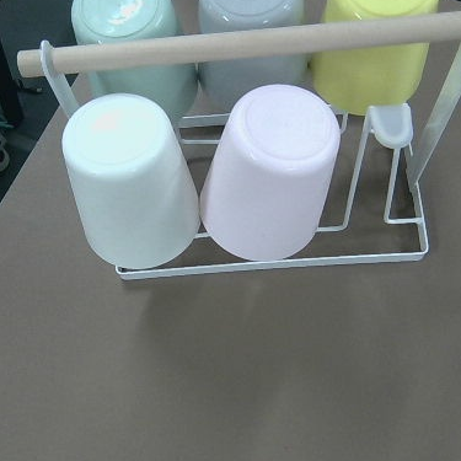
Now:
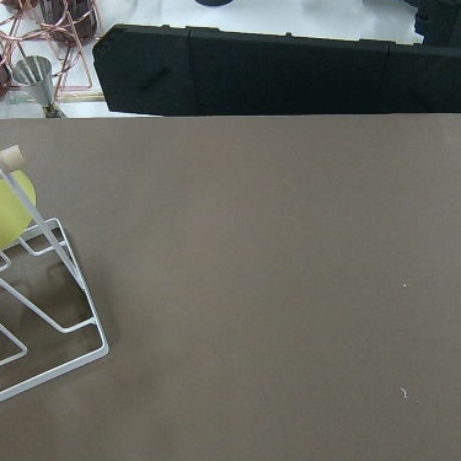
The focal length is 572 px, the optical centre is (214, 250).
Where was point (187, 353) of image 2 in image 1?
out of view
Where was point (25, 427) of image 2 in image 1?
[321, 300]
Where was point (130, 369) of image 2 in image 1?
[442, 283]
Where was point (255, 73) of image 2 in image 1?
out of view
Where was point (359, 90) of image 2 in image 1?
out of view
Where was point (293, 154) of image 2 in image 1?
out of view
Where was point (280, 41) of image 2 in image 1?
out of view
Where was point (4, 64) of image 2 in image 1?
out of view
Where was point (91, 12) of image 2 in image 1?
out of view
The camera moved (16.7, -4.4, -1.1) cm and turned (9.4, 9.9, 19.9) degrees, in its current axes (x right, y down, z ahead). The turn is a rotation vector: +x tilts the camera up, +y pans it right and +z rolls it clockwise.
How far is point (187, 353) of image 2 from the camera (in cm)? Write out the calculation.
In image 1: out of view, so can't triangulate
Depth by eye: about 44.2 cm
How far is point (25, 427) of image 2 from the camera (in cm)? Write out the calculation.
In image 1: (321, 300)
Lens distortion: small
With the camera's turn undone = (321, 300) rotated by (-9.4, -9.9, -19.9) degrees = (251, 370)
Parallax in x = 251 - 25 = 226 px
Pixels from centre = 251 - 214 = 37 px
Depth = (focal length * move right - pixels from centre * move ahead) / parallax = (572 * 16.7 - 37 * (-1.1)) / 226 = (9552.4 - (-40.7)) / 226 = 9593.1 / 226 = 42.4 cm
